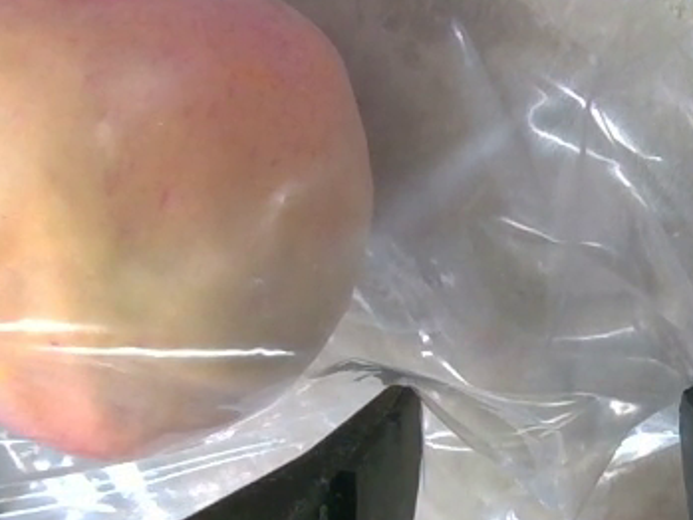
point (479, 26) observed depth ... 5.3 in
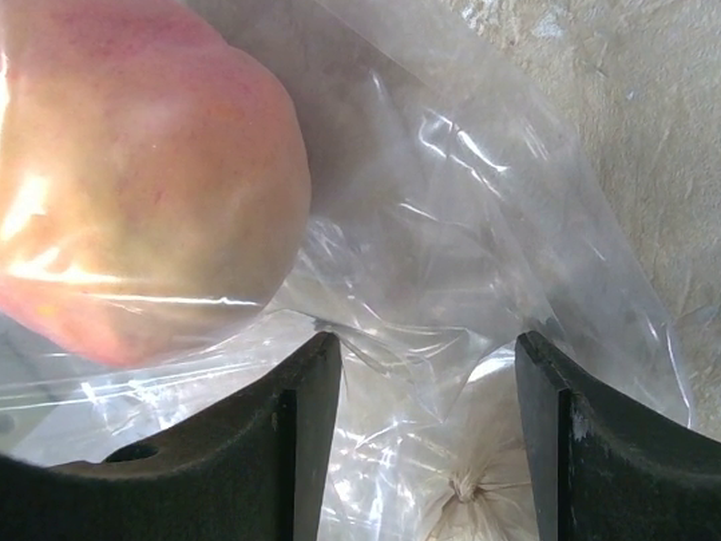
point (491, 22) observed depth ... 4.6 in
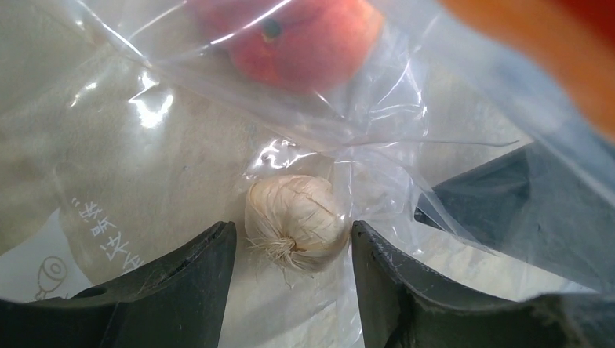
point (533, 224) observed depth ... 4.7 in
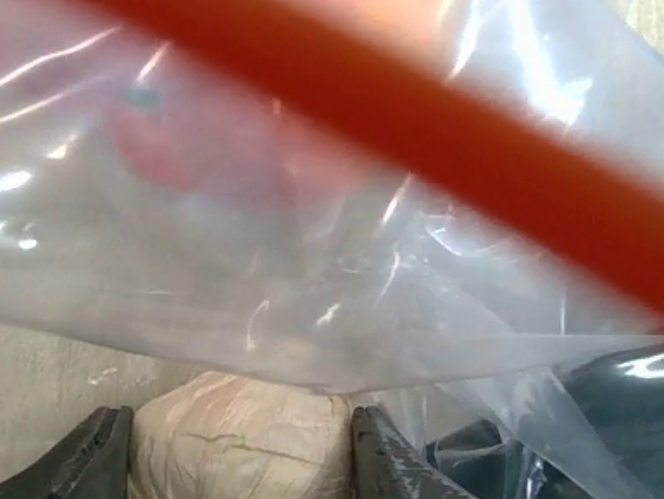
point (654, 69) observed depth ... 8.7 in
